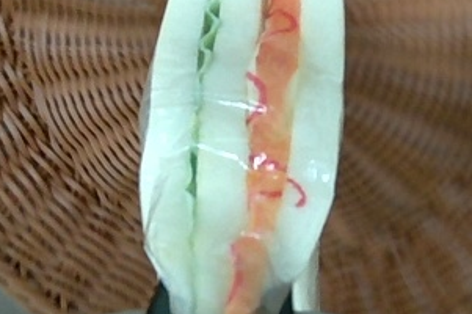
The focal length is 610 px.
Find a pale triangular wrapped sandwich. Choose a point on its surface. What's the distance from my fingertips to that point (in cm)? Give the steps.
Where the fingertips would meet: pixel (232, 285), depth ~ 16.3 cm
Pale triangular wrapped sandwich: pixel (242, 160), depth ~ 13.5 cm
Ahead = object depth - fingertip depth = 13.5 - 16.3 = -2.8 cm
Right of the fingertips ~ 0.4 cm
Down from the fingertips ~ -3.7 cm
Straight-line distance = sqrt(ahead**2 + right**2 + down**2) = sqrt((-2.8)**2 + 0.4**2 + (-3.7)**2) = 4.7 cm
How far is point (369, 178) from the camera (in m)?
0.27
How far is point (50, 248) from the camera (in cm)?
27.3
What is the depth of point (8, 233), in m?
0.27
